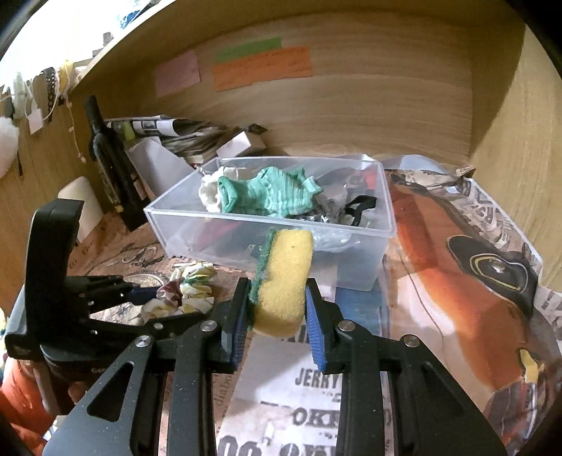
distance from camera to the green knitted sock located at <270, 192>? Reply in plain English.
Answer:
The picture puts the green knitted sock located at <270, 192> at a depth of 22.5 centimetres.
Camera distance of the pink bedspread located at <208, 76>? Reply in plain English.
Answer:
There isn't a pink bedspread in this view.
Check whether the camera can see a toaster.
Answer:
no
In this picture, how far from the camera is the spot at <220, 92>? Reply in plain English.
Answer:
The range from the camera to the spot at <220, 92> is 37.8 centimetres.
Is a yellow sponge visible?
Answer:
yes
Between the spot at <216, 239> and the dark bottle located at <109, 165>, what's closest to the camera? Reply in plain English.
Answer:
Of the spot at <216, 239> and the dark bottle located at <109, 165>, the one in front from the camera's view is the spot at <216, 239>.
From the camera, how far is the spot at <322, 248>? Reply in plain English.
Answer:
The distance between the lens and the spot at <322, 248> is 17.1 centimetres.
